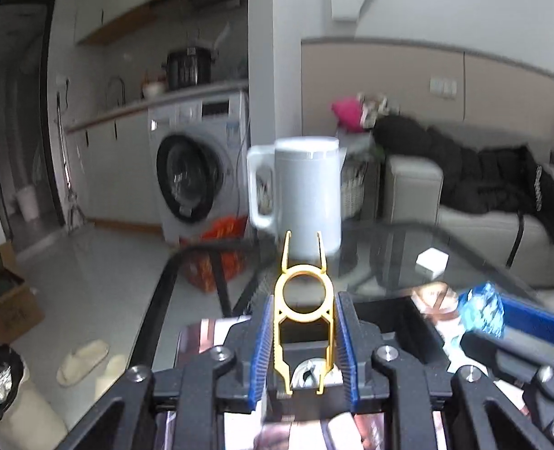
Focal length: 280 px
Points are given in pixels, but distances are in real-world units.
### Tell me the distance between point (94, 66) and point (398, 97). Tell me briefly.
I'd say 2576 mm.

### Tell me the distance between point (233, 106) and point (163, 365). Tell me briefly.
I'd say 1145 mm.

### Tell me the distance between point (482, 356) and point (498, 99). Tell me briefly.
I'd say 1848 mm.

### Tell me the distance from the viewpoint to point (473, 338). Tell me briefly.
It's 100 mm away.

